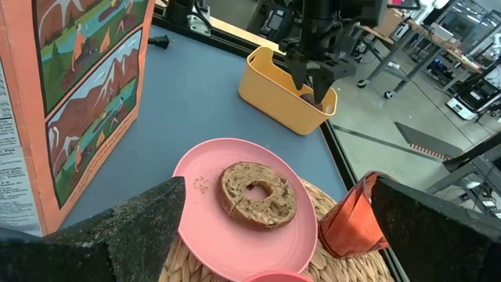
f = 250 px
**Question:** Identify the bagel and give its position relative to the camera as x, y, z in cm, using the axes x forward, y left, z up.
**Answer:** (30.7, -2.0, -8.7)

